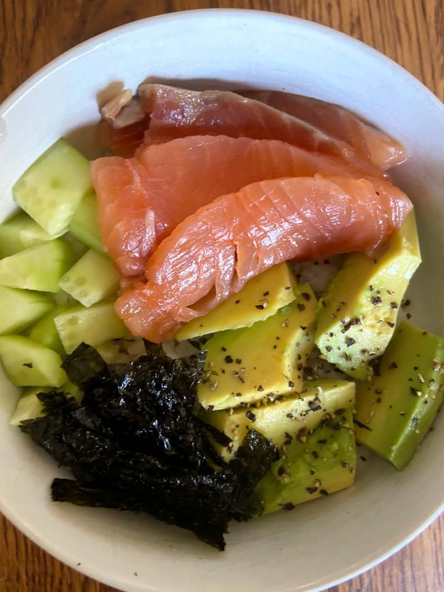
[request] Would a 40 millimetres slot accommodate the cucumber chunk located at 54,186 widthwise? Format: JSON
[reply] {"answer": true}
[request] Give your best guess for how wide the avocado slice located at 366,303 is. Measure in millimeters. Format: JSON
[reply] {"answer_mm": 22}
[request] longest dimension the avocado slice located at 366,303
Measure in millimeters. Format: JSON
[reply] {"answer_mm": 49}
